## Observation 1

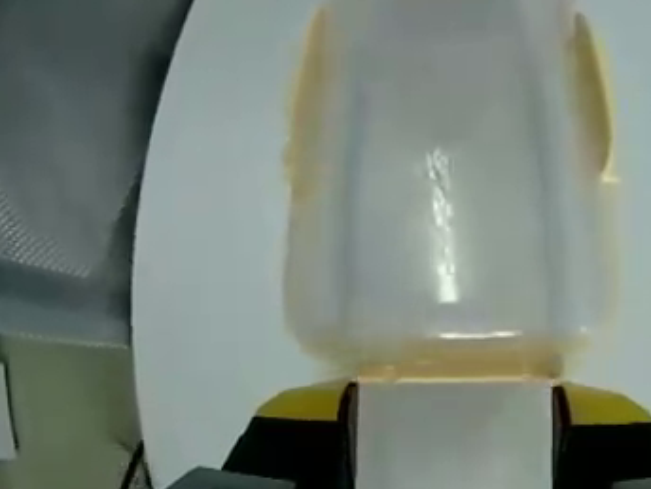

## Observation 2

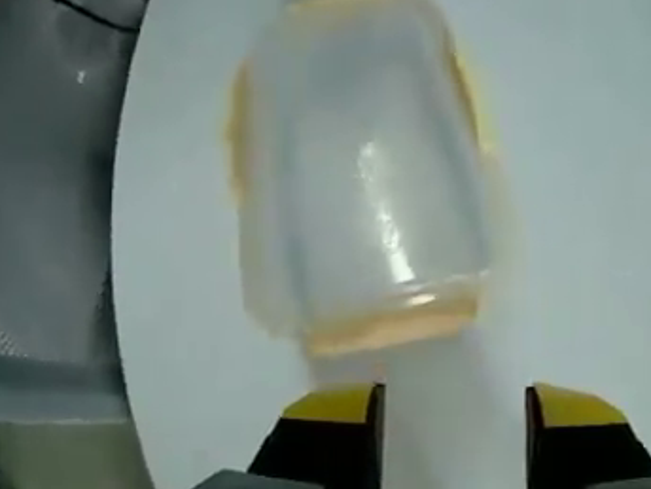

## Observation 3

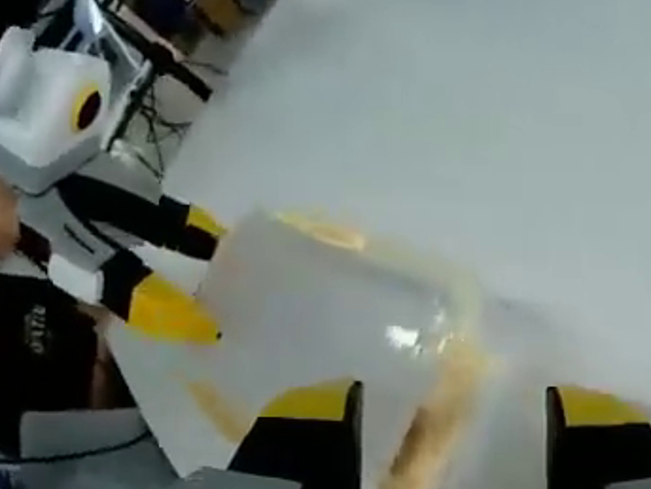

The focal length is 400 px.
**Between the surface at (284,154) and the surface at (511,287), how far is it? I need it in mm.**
The real-world distance between the surface at (511,287) and the surface at (284,154) is approximately 282 mm.

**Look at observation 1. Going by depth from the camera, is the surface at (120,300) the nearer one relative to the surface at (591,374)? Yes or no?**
No

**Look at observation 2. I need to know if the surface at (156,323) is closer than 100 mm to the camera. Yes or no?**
No

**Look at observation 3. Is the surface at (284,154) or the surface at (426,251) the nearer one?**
Of the surface at (284,154) and the surface at (426,251), the lower depth value goes to the surface at (426,251).

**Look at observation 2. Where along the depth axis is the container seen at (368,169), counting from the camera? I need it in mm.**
The image puts the container seen at (368,169) at a depth of 238 mm.

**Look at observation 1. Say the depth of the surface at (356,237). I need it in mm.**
Relative to the camera, the surface at (356,237) sits at a depth of 199 mm.

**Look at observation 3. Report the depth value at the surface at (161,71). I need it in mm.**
Seen from the camera, the surface at (161,71) lies at a depth of 827 mm.

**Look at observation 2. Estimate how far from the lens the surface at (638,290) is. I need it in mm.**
The surface at (638,290) appears at a camera distance of 174 mm.

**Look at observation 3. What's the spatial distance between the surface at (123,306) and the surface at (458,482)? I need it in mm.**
Straight-line distance, the surface at (123,306) to the surface at (458,482): 185 mm.

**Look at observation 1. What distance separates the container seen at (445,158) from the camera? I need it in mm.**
Judging by eye, the container seen at (445,158) is 194 mm from the camera.

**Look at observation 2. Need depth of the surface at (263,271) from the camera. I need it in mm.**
Relative to the camera, the surface at (263,271) sits at a depth of 234 mm.

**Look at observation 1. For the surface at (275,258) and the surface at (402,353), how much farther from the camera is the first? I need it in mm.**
The extra depth of the surface at (275,258) over the surface at (402,353) is 29 mm.

